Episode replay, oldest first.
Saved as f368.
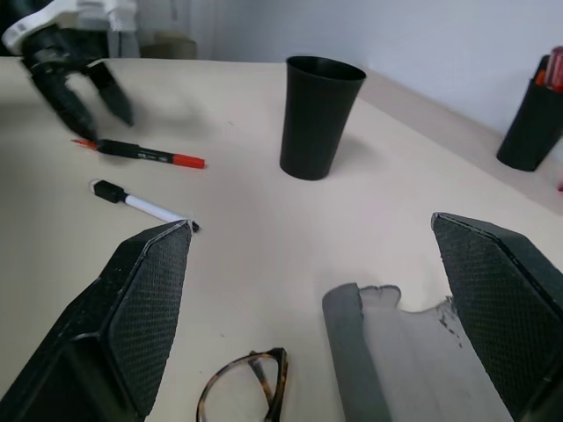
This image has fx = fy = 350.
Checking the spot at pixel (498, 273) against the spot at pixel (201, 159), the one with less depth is the spot at pixel (498, 273).
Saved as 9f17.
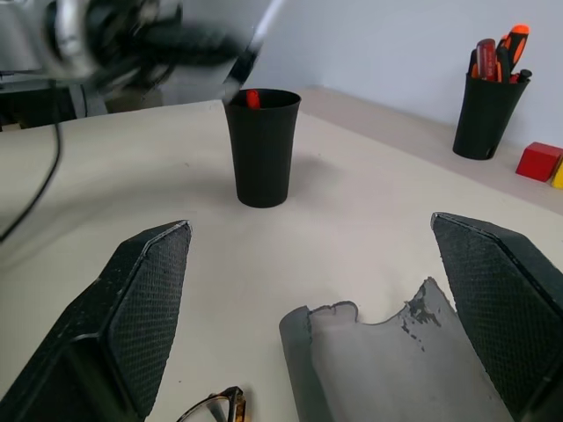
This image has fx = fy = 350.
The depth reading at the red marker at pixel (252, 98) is 14 inches.
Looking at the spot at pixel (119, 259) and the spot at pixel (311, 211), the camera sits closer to the spot at pixel (119, 259).
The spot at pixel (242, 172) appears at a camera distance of 15 inches.
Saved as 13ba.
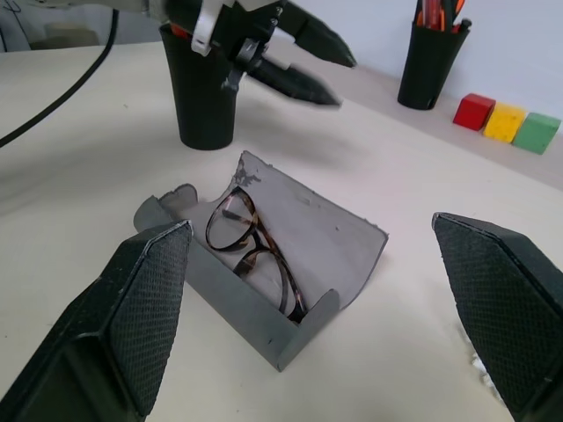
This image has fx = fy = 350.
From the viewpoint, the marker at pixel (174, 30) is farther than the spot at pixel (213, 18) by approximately 2 inches.
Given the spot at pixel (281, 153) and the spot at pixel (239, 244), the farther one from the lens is the spot at pixel (281, 153).
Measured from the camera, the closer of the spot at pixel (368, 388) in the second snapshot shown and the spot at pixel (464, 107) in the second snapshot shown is the spot at pixel (368, 388) in the second snapshot shown.
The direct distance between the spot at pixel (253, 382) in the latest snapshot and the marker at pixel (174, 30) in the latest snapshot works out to 11 inches.
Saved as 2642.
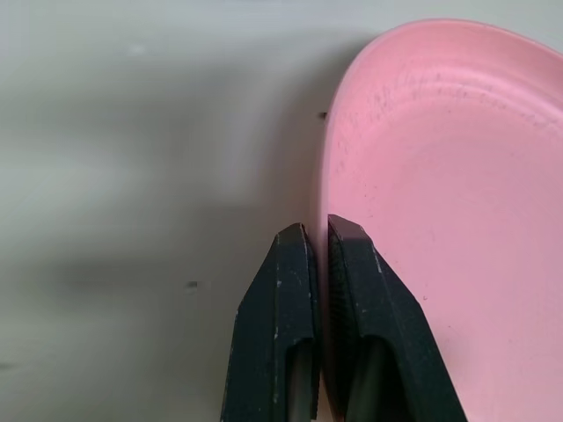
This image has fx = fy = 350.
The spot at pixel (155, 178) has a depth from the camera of 4 inches.
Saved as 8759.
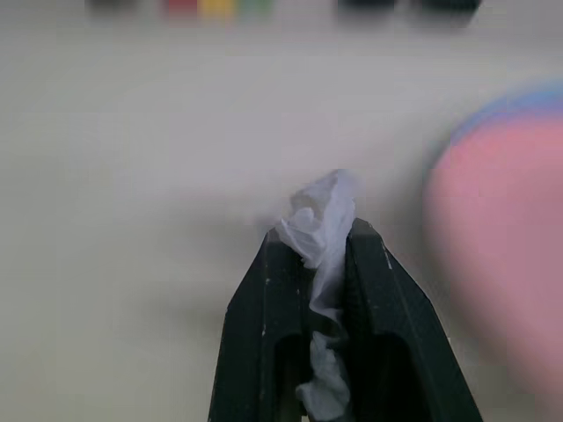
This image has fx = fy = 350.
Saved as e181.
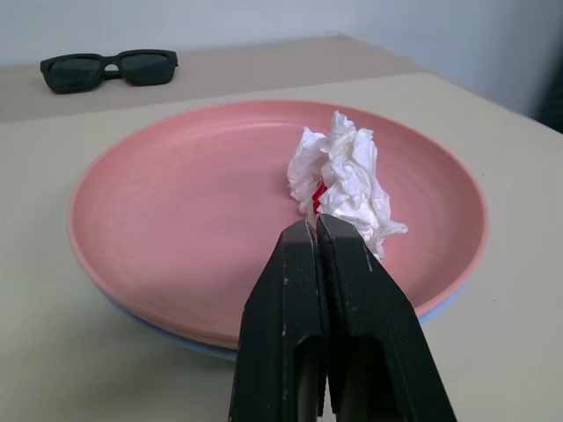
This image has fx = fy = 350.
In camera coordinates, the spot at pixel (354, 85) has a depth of 16 inches.
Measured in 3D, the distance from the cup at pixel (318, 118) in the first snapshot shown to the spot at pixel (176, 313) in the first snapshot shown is 11 inches.
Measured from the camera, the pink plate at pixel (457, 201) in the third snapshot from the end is 5 inches away.
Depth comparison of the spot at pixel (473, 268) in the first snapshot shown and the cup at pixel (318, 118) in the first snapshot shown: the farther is the cup at pixel (318, 118) in the first snapshot shown.
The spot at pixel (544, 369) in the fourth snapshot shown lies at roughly 5 inches from the camera.
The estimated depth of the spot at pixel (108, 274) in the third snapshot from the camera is 3 inches.
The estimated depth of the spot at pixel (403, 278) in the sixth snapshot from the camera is 6 inches.
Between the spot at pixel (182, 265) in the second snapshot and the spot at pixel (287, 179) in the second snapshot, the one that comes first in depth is the spot at pixel (182, 265) in the second snapshot.
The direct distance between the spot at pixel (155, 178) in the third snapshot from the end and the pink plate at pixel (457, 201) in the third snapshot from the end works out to 4 inches.
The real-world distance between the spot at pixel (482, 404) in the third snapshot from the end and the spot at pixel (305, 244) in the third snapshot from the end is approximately 3 inches.
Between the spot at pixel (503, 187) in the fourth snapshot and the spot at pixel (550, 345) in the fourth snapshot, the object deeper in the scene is the spot at pixel (503, 187) in the fourth snapshot.
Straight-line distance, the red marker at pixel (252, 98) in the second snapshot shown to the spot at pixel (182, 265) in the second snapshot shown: 12 inches.
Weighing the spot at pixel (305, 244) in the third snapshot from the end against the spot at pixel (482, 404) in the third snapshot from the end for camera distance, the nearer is the spot at pixel (305, 244) in the third snapshot from the end.
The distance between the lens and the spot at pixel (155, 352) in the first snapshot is 3 inches.
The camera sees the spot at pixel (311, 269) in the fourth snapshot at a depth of 3 inches.
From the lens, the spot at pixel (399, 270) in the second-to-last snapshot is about 3 inches away.
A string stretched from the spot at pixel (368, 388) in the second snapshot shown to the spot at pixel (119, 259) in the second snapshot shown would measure 7 inches.
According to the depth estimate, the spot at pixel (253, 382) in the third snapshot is 7 inches from the camera.
